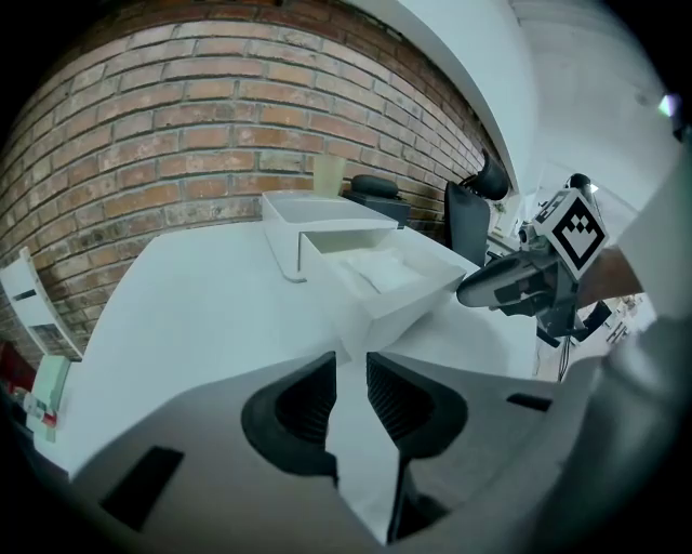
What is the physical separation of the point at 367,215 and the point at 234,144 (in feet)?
1.154

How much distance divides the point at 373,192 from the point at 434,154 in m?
0.447

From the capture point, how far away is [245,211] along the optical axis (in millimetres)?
371

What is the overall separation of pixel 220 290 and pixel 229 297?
22mm

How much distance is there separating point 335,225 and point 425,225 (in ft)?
2.628

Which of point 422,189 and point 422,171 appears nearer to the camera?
point 422,171

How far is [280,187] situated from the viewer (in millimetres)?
386

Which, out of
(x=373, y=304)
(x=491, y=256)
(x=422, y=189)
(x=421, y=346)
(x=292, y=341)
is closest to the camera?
(x=373, y=304)

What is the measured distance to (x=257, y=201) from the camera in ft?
1.230

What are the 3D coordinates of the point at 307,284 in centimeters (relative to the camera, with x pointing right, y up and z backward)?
(-5.6, -1.3, -22.4)

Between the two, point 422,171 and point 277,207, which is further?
point 422,171

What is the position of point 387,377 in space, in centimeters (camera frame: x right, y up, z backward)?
(2.2, -5.7, -8.0)

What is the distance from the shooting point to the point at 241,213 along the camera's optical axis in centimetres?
36.7

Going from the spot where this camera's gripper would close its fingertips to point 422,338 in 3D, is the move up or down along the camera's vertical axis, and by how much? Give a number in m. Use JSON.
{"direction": "down", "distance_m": 0.024}

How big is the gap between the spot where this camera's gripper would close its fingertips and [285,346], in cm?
7.8

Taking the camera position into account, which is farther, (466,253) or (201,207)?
(466,253)

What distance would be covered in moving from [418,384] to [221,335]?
176 millimetres

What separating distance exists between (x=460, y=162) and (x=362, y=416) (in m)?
1.136

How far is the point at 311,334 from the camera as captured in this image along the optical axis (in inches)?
6.39

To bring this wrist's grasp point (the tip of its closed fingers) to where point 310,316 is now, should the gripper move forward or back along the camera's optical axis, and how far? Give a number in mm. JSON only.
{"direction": "forward", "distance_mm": 71}

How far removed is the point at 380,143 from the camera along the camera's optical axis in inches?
17.59

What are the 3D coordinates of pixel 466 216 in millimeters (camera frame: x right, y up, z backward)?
(495, 241, -571)

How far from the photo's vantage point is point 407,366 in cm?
8.1

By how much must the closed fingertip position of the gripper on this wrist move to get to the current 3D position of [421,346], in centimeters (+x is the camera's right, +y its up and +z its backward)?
(7.8, -3.1, -6.2)

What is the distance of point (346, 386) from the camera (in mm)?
124

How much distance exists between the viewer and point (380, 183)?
0.445m

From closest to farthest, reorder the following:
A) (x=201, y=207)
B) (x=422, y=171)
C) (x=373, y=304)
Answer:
(x=373, y=304) < (x=201, y=207) < (x=422, y=171)
